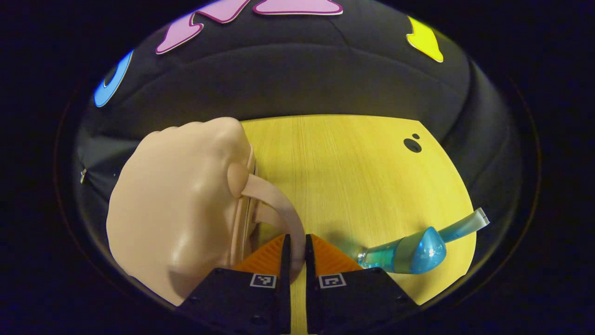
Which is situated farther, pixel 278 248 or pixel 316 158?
pixel 316 158

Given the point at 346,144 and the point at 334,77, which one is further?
the point at 346,144

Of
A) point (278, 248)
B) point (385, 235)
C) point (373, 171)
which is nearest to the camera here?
point (278, 248)

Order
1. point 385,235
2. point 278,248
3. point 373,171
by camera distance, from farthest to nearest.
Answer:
point 373,171
point 385,235
point 278,248

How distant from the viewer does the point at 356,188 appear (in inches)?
10.43

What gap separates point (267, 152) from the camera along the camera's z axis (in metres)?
0.327

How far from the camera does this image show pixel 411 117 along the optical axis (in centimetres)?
32.7

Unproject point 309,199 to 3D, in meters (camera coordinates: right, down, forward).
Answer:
(0.025, 0.057, 0.262)

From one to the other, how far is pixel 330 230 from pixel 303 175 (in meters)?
0.129

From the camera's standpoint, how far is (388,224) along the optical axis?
217 millimetres

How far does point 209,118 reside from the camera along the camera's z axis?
32.2 cm

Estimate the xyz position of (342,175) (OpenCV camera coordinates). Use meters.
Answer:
(0.092, 0.010, 0.284)

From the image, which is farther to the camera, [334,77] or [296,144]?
[296,144]

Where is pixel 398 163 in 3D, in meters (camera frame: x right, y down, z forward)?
(0.239, -0.021, 0.289)

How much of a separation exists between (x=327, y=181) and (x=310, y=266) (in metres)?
0.209

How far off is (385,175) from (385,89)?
0.765ft

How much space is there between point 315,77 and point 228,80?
17.9 centimetres

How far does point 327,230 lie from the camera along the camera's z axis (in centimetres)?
22.4

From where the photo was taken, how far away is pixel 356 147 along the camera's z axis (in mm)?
321

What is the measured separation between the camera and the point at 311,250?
0.352 ft

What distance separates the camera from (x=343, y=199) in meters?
0.255

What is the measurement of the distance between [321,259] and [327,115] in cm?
37.9

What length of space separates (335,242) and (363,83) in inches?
14.31
